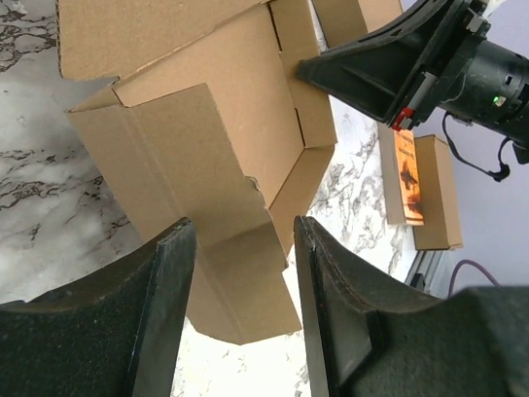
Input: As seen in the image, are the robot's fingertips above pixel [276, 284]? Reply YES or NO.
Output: YES.
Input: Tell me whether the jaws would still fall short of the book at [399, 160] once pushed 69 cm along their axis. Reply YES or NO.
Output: NO
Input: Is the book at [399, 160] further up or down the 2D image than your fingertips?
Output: The book at [399, 160] is further up in the 2D image.
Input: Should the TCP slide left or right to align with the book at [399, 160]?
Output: Right for the book at [399, 160].
